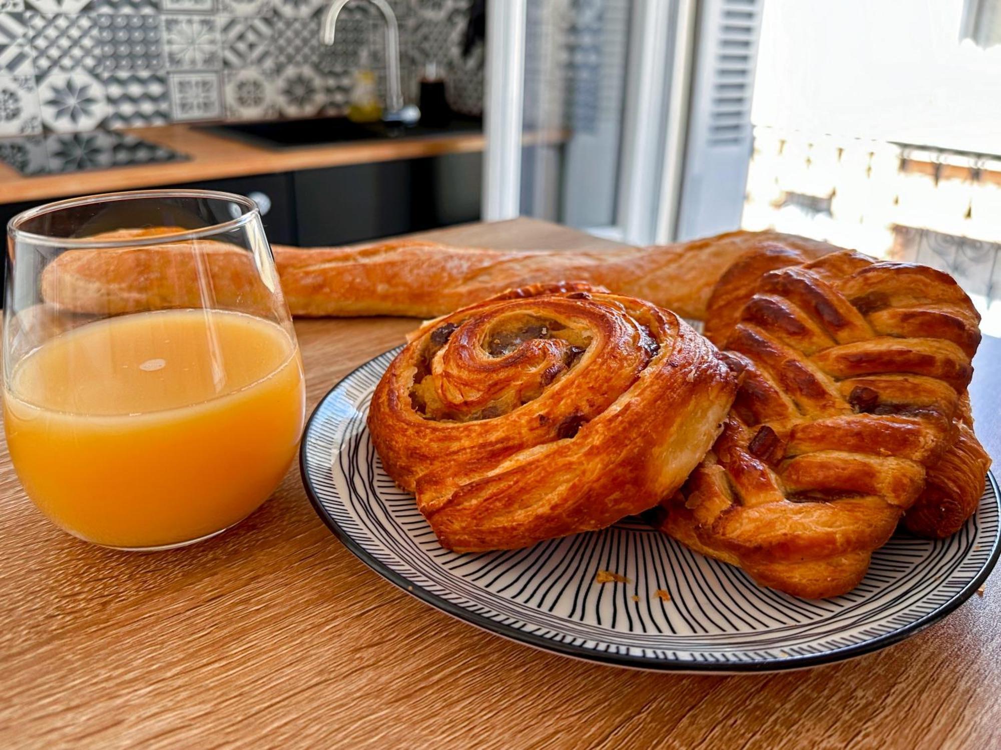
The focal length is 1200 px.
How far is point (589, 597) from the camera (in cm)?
53.8
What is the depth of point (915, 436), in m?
0.54
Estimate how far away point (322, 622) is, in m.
0.54
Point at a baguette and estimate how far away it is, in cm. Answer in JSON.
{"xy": [390, 276], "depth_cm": 73.4}
